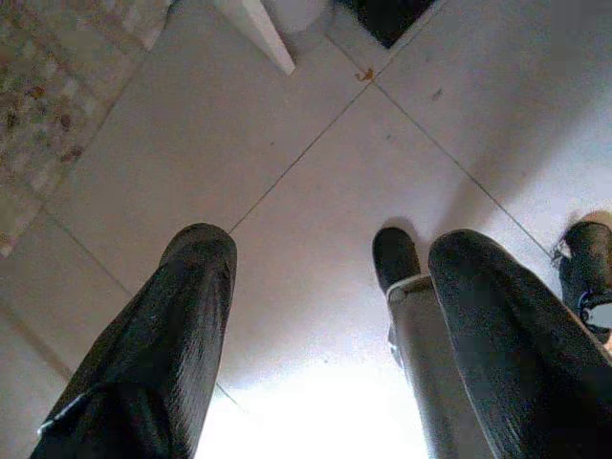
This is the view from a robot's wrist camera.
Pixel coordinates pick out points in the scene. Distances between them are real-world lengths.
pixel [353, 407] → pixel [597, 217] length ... 492 millimetres
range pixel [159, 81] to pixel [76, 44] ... 168 millimetres
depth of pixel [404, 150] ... 617 millimetres
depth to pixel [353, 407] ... 664 millimetres
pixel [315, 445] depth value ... 680 millimetres
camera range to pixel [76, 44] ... 681 millimetres
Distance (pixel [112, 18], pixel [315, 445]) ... 820 millimetres
